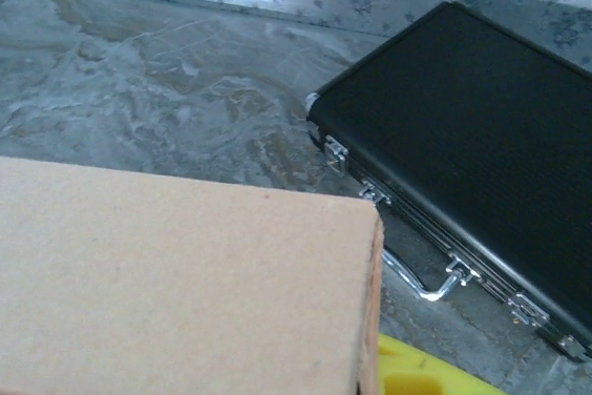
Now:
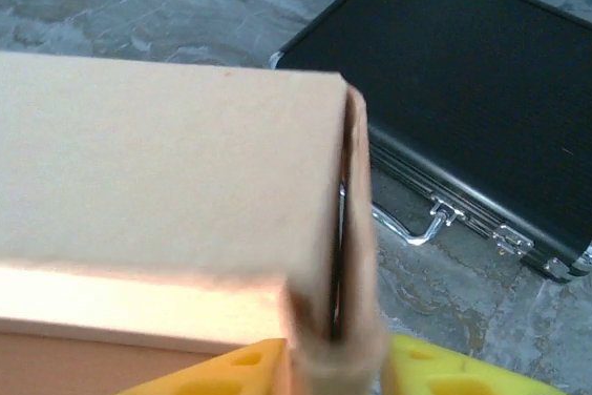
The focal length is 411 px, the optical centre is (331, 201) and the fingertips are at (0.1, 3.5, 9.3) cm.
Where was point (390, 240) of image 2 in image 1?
[403, 290]
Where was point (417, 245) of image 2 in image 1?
[429, 300]
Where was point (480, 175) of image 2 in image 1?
[500, 239]
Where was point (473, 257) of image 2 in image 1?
[486, 321]
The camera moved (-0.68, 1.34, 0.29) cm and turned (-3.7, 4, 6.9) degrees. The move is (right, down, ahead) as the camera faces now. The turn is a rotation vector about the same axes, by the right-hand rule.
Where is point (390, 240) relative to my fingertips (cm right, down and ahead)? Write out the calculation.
Match in image 1: (403, 290)
Lens distortion: small, but the shift is too small to rely on once the turn is undone
Depth by eye ≈ 34.0 cm
Right of the camera = (x - centre x) * depth / focal length = (390 - 331) * 34.0 / 411 = 4.9 cm
Down from the camera = (y - centre y) * depth / focal length = (240 - 201) * 34.0 / 411 = 3.2 cm
From the fingertips = (right, down, depth) - fingertips = (4.9, 3.2, 34.0) - (0.1, 3.5, 9.3) = (4.8, -0.3, 24.7) cm
Would the fingertips close on that exact spot? no
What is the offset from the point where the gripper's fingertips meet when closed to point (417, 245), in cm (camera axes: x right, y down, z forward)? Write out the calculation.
Match in image 1: (429, 300)
Lens distortion: small
With the camera's turn undone = (429, 300) rotated by (3.7, -4, -6.9) degrees = (407, 261)
Shift in y = 261 - 245 = 16 px
Pixels from centre = 261 - 201 = 60 px
Depth = (focal length * move down - pixels from centre * move ahead) / shift = (411 * 1.34 - 60 * 0.29) / 16 = (550.74 - 17.4) / 16 = 533.34 / 16 = 33.3 cm
Right of the camera = (x - centre x) * depth / focal length = (417 - 331) * 33.3 / 411 = 7.0 cm
Down from the camera = (y - centre y) * depth / focal length = (245 - 201) * 33.3 / 411 = 3.6 cm
From the fingertips = (right, down, depth) - fingertips = (7.0, 3.6, 33.3) - (0.1, 3.5, 9.3) = (6.9, 0.1, 24.0) cm
Would the fingertips close on that exact spot? no
